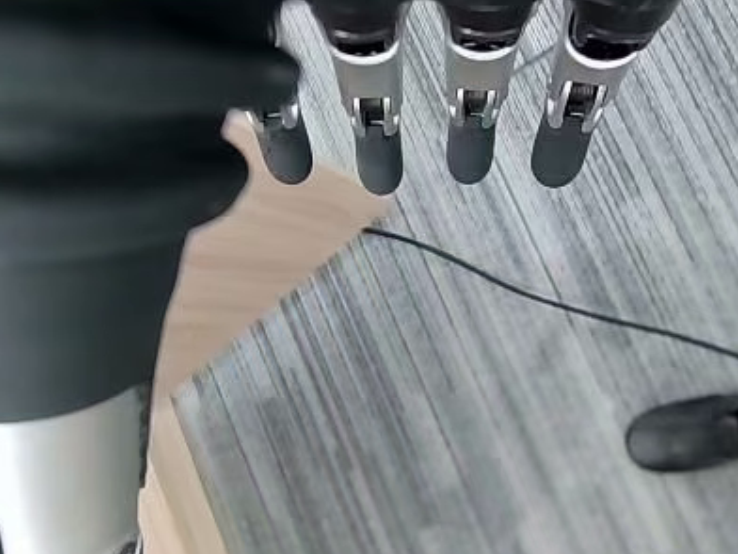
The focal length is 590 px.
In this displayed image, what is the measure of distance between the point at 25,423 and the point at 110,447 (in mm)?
11

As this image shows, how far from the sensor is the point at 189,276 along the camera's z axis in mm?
503

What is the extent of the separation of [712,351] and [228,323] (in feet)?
1.591

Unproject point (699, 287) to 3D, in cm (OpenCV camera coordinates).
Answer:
(31.1, 1.1, 57.1)

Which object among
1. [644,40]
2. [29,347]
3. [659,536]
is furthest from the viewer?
[659,536]

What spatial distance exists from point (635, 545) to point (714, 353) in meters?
0.206

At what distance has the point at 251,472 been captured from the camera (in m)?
0.760

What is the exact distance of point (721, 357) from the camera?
562 mm

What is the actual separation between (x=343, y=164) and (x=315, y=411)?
303 mm

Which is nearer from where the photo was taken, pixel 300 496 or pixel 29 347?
pixel 29 347

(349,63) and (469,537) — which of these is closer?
(349,63)

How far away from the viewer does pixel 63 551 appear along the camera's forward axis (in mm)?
70

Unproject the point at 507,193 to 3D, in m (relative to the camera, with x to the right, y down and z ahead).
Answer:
(0.147, -0.088, 0.643)

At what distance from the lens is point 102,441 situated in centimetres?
6.5

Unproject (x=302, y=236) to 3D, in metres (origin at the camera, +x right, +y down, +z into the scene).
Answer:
(-0.066, -0.039, 0.579)

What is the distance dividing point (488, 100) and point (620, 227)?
1.601 feet

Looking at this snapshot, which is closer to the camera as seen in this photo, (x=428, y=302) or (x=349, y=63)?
(x=349, y=63)

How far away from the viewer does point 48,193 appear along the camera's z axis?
49mm

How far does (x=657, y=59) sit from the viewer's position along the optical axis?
592mm

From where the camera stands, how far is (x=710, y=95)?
0.574m

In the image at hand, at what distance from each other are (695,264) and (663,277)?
29mm

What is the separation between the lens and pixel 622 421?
1.952 feet

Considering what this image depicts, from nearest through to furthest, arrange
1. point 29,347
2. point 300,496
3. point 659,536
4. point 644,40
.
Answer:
1. point 29,347
2. point 644,40
3. point 659,536
4. point 300,496
